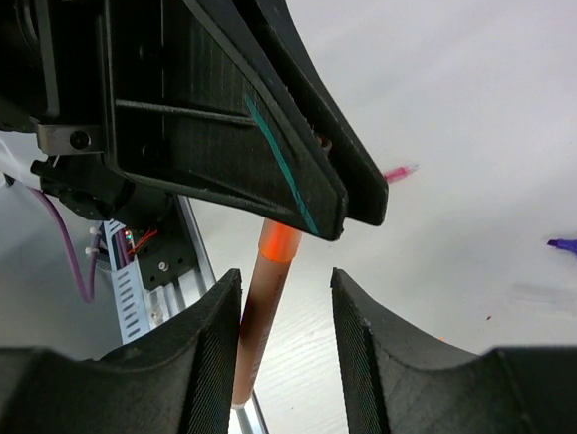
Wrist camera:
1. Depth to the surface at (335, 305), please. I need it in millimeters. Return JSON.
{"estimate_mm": 134}
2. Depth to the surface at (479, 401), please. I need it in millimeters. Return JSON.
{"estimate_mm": 40}
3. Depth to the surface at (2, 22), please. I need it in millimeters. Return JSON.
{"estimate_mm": 172}
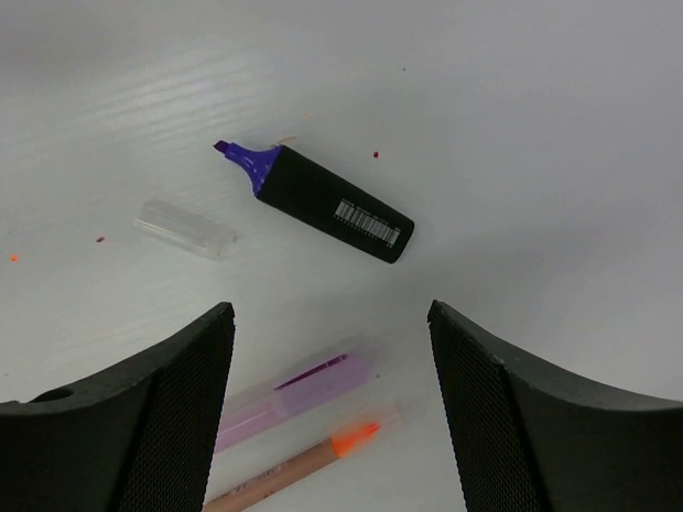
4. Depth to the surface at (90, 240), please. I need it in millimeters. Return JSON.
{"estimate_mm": 199}
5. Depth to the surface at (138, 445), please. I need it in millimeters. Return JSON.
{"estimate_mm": 79}
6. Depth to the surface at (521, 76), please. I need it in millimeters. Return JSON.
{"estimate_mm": 215}
